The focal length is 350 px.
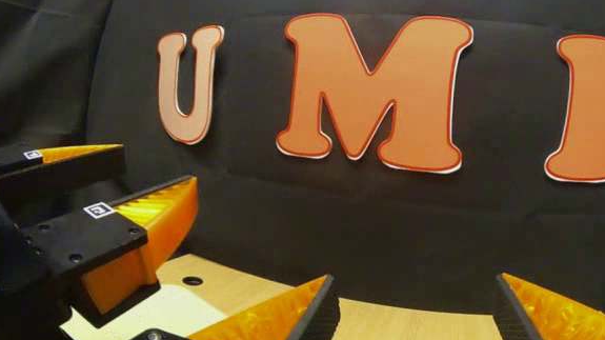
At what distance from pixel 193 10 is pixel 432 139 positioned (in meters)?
0.712

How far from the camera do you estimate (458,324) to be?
592 millimetres

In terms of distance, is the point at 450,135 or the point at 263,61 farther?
the point at 263,61

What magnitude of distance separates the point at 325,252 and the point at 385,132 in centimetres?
32.5

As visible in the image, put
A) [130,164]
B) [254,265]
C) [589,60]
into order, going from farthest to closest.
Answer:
[130,164] → [254,265] → [589,60]

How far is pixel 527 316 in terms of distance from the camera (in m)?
0.091

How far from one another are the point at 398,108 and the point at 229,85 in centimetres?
38.5

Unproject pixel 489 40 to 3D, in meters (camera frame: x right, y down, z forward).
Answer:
(0.314, -0.256, 0.479)

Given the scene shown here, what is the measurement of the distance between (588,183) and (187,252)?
1023mm

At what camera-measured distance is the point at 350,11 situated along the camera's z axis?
0.587 meters

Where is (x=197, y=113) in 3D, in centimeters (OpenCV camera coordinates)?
(-26.5, -14.5, 79.3)

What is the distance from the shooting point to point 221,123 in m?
0.763

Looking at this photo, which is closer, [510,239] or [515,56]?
[515,56]

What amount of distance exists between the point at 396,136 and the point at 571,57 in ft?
1.205

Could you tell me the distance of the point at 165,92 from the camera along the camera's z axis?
84.9 centimetres

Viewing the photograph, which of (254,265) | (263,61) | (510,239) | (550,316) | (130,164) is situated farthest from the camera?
(130,164)

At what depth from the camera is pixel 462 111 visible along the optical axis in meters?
0.526

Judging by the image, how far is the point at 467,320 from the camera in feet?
1.964

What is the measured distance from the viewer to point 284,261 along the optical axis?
78.1 cm

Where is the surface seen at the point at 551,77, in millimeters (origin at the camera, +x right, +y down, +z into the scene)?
(419, -177, 443)

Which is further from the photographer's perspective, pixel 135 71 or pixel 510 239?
pixel 135 71

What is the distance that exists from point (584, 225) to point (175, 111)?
0.979 meters

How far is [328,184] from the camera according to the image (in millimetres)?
673
